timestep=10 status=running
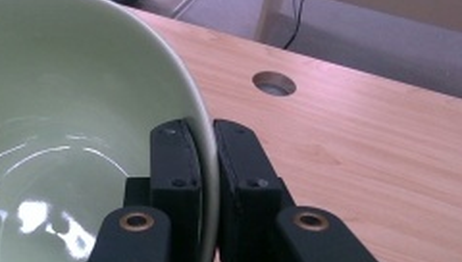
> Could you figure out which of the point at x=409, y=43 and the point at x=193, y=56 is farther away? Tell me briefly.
I'd go with the point at x=409, y=43.
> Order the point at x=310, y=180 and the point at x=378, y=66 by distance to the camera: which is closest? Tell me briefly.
Should be the point at x=310, y=180.
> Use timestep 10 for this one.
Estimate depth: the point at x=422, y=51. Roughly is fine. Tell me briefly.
About 221 centimeters.
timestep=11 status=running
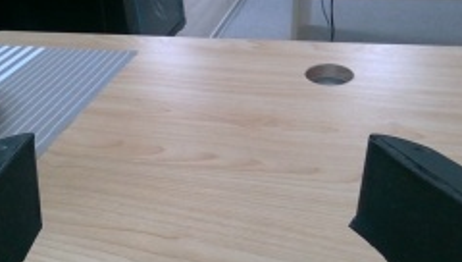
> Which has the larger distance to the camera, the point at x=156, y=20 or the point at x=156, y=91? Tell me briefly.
My answer is the point at x=156, y=20.
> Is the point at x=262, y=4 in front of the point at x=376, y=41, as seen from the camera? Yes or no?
no
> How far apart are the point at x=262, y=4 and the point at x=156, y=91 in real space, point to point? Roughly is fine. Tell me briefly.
They're about 218 centimeters apart.
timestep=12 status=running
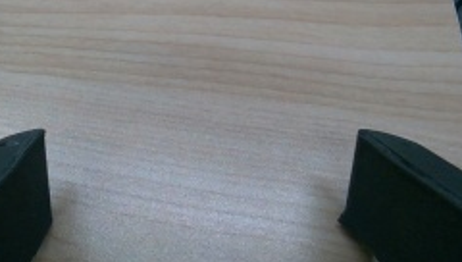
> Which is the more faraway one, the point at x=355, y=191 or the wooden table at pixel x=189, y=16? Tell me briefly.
It's the wooden table at pixel x=189, y=16.
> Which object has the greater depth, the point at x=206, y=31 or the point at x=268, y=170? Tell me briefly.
The point at x=206, y=31, it's more distant.
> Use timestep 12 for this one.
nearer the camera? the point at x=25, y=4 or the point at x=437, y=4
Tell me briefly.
The point at x=25, y=4 is closest.
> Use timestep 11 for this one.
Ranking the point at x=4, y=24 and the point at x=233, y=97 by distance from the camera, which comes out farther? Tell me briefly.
The farther one is the point at x=4, y=24.
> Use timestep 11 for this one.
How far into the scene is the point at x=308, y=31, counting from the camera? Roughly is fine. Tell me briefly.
About 174 centimeters from the camera.
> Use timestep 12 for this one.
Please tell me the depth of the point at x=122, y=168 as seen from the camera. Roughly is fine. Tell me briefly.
It's roughly 11 centimeters from the lens.
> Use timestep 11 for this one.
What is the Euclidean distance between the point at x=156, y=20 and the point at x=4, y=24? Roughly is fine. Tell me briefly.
Somewhere around 67 centimeters.
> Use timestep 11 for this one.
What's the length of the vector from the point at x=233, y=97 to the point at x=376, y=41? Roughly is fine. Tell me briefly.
They're about 180 centimeters apart.
